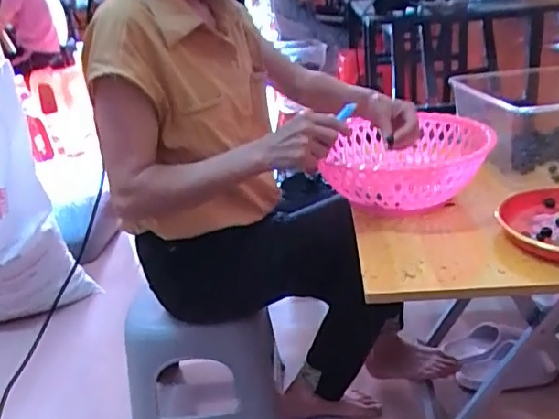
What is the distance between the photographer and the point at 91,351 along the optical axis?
5.674ft

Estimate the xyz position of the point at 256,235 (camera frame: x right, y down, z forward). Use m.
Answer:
(-0.040, 0.046, 1.010)

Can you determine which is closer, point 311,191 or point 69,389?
point 311,191

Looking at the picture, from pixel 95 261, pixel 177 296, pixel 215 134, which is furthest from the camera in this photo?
pixel 95 261

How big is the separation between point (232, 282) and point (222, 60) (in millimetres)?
386

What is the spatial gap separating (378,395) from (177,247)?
58.8 centimetres

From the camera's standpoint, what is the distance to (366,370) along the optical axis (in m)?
1.23

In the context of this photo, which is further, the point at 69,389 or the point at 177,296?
the point at 69,389

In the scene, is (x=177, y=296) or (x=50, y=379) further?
(x=50, y=379)

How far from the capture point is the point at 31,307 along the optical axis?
5.409 feet

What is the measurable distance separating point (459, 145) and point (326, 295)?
381 mm

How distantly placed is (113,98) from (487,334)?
3.328 feet

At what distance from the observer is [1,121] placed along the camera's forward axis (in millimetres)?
1457

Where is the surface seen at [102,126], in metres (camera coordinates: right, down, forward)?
(-0.259, -0.122, 0.841)

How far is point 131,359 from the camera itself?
1.07 m

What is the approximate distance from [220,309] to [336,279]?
223 millimetres

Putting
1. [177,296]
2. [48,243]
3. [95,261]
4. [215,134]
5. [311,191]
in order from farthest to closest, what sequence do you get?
1. [95,261]
2. [48,243]
3. [311,191]
4. [177,296]
5. [215,134]

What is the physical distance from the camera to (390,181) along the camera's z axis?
2.781 feet

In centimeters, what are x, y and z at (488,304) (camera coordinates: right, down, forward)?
(52.0, 23.6, 139.2)

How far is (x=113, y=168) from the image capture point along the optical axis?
0.86 meters

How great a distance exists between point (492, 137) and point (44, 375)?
148.0 cm

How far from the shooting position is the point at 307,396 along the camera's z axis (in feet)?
3.81

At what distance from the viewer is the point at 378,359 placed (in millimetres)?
1202
